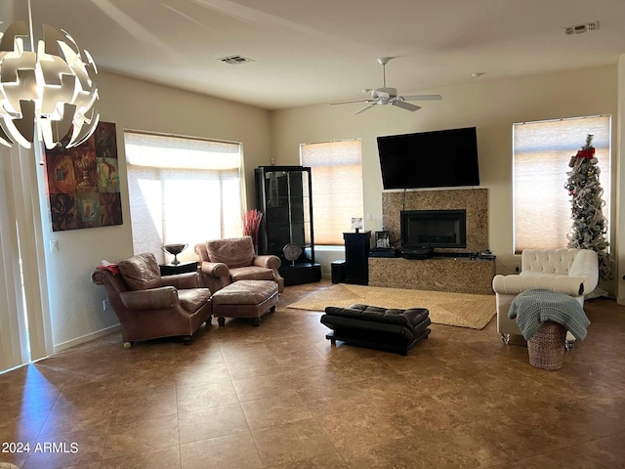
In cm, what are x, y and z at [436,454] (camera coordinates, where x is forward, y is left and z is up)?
(270, -75, -133)

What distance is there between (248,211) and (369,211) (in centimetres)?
214

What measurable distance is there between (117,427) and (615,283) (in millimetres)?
6177

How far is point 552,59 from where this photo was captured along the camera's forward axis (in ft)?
18.2

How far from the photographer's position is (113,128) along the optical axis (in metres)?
5.48

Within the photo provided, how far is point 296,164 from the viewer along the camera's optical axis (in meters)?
8.41

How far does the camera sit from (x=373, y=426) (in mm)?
3039

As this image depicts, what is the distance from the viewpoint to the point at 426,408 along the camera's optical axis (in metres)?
3.25

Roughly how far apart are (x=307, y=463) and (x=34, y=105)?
2.38m

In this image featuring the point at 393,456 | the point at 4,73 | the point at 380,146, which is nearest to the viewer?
the point at 4,73

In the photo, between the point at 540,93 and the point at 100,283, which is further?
the point at 540,93

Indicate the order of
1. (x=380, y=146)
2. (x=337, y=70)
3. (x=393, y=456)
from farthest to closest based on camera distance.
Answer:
1. (x=380, y=146)
2. (x=337, y=70)
3. (x=393, y=456)

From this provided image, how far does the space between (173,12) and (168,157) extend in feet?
9.70

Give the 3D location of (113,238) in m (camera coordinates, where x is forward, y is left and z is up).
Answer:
(5.52, 2.46, -0.05)

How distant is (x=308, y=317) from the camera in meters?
5.74

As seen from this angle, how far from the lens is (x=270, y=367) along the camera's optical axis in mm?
4117

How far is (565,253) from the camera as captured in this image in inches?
216

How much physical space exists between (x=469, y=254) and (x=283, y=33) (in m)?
4.53

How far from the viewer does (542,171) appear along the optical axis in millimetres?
6512

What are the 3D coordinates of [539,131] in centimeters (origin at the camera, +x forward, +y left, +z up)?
(650, -331, 150)

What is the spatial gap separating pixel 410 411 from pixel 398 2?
3204mm

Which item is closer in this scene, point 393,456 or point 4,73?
point 4,73

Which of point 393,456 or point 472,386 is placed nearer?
point 393,456
